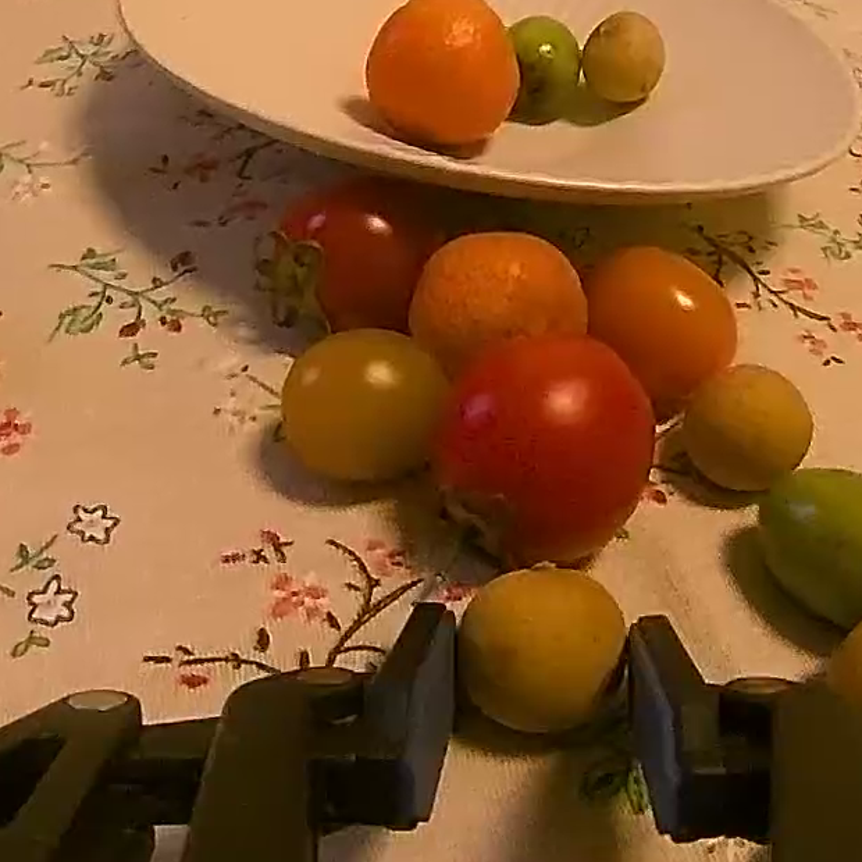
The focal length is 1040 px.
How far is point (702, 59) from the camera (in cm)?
31.8
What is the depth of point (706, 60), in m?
0.317
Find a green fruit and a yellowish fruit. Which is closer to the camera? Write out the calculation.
Green fruit: pixel (851, 548), depth ~ 17.3 cm
Yellowish fruit: pixel (542, 636), depth ~ 14.9 cm
Comparison: 14.9 < 17.3
Closer to the camera: yellowish fruit
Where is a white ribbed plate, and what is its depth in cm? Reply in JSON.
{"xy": [264, 7], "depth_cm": 29.1}
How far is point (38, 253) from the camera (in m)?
0.221
